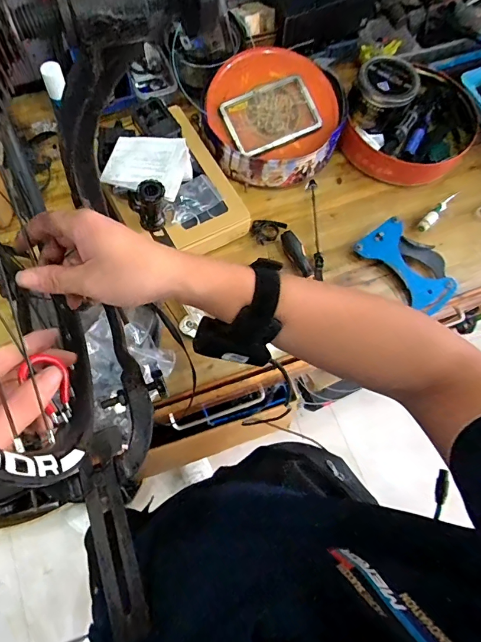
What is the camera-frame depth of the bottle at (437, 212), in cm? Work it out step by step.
Opposite edges: (416, 228), (457, 194)
Physical size across the view ≈ 11.2 cm
Size in pixels = √((457 - 416)² + (228 - 194)²) = 53 px
Focal length ≈ 390 px
Distance from the camera = focal length × physical size / size in pixels = 390 × 11.2 / 53 = 82.4 cm
